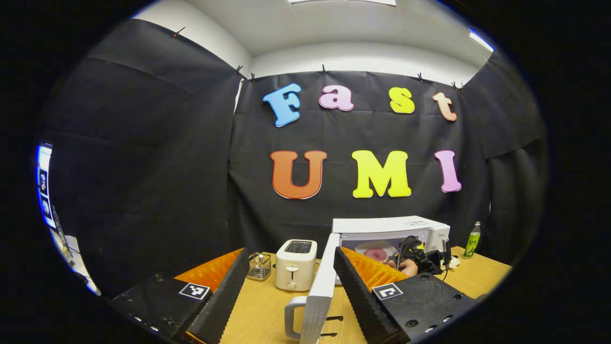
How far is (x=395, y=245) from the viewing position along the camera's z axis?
0.408 m

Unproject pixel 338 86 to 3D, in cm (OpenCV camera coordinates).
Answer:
(22.7, -64.3, 98.8)

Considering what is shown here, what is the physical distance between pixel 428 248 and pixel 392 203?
433 millimetres

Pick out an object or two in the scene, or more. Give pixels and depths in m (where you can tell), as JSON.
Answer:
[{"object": "green bottle", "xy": [472, 239]}, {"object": "small wire basket", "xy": [260, 266]}, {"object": "dish", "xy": [377, 249], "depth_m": 0.415}, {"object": "white microwave", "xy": [390, 229], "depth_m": 0.444}, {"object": "white toaster", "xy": [294, 265], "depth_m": 0.405}]

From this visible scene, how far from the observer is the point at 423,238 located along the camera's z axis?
39.9 cm

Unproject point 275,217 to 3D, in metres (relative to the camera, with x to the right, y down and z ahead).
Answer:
(-0.154, 0.271, 0.857)

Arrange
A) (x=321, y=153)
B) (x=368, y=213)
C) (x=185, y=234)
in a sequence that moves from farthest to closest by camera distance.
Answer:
(x=321, y=153) → (x=368, y=213) → (x=185, y=234)

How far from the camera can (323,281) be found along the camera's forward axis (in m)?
0.177

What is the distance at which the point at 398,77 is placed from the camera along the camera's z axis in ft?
3.056

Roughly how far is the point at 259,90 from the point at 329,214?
1000mm

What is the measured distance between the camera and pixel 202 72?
67.5 centimetres

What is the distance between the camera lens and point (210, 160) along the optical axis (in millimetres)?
779

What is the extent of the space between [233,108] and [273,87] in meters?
0.330

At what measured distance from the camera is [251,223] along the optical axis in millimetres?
869

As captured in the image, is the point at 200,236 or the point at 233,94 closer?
the point at 200,236

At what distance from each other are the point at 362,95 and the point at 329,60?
83.9 cm

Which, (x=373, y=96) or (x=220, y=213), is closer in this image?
(x=220, y=213)

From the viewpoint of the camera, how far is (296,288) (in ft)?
1.292
